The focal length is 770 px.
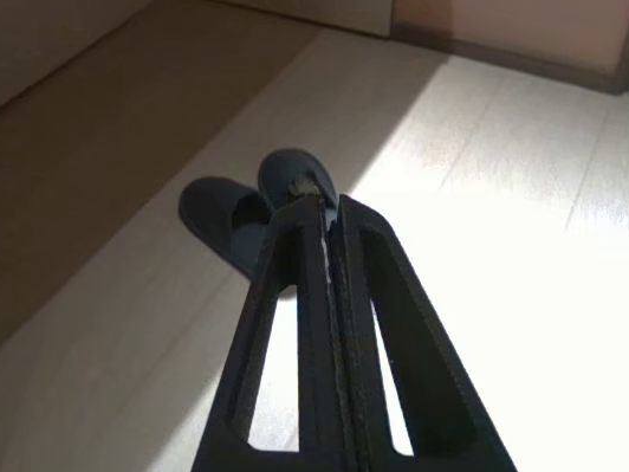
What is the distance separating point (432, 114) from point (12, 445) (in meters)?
0.891

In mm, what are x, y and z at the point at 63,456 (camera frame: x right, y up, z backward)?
(-280, -245, -830)

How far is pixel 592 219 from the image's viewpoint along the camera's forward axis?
117.5cm

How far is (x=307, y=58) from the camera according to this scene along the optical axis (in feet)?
4.952

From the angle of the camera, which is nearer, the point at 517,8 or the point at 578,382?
the point at 578,382

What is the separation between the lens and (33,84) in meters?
1.406

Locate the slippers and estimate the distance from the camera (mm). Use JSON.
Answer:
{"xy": [219, 215], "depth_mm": 1100}

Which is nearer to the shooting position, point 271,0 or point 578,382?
point 578,382

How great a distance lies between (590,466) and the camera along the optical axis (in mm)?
847

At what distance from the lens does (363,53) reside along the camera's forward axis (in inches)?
60.37

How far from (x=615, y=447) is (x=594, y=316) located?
0.208 meters

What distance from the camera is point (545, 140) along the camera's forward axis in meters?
1.333

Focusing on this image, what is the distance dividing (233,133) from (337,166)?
20.0cm

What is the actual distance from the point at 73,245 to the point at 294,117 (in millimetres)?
467

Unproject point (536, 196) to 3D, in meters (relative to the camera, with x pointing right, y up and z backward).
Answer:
(0.339, 0.060, -1.214)

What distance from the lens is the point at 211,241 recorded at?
1.092 m

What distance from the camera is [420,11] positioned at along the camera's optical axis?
1523 mm

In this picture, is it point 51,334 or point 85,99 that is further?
point 85,99
